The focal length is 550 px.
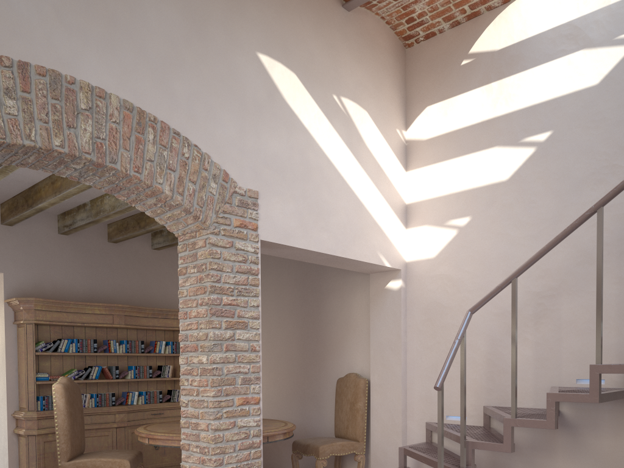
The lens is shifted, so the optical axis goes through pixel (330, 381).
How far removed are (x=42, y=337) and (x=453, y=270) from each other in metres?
4.14

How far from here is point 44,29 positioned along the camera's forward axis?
290 cm

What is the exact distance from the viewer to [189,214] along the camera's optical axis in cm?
362

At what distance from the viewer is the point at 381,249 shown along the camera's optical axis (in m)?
5.11

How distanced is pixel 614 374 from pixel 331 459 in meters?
3.06

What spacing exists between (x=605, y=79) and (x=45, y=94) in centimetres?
387

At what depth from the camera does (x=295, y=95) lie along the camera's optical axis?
4261 millimetres

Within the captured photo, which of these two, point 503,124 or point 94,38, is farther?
point 503,124

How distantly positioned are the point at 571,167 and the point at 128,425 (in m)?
4.92

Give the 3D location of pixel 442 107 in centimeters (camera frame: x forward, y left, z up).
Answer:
(510, -103, 253)

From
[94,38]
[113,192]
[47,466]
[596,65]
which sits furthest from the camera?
[47,466]

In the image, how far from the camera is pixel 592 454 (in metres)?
4.31

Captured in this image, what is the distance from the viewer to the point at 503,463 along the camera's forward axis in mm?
4807

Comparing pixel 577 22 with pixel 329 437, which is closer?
pixel 577 22

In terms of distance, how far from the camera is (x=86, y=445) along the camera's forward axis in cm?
576

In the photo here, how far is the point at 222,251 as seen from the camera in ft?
12.3

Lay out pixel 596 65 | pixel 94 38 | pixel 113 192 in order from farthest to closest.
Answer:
1. pixel 596 65
2. pixel 113 192
3. pixel 94 38

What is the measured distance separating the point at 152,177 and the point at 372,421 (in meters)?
3.20

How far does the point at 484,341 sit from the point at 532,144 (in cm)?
166

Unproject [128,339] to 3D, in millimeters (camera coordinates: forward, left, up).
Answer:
(6310, 2313, 485)

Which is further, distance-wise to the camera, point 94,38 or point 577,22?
point 577,22

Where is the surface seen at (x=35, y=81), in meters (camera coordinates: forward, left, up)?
(2.86, 1.53, 1.55)

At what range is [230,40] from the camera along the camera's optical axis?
379 cm
